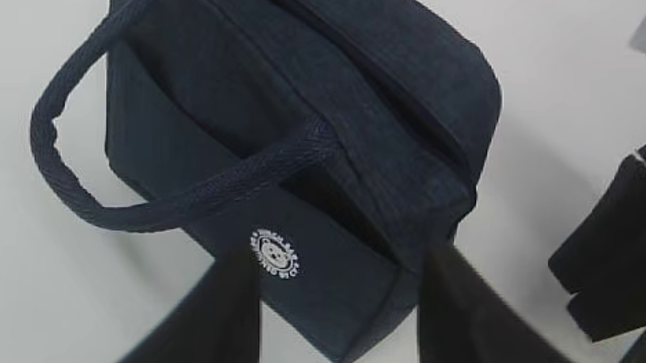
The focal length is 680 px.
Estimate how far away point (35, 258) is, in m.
0.436
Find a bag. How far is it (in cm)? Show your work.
Pixel: (301, 80)
Opposite edges: (105, 18), (459, 221)
Span in the image = sqrt((459 - 105)^2 + (221 - 18)^2) = 408 px
Real span: about 19.5 cm
Distance = focal length * real span / span in the image = 680 * 19.5 / 408 = 32.5 cm
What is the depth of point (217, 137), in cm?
36.3
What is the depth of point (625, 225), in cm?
32.1
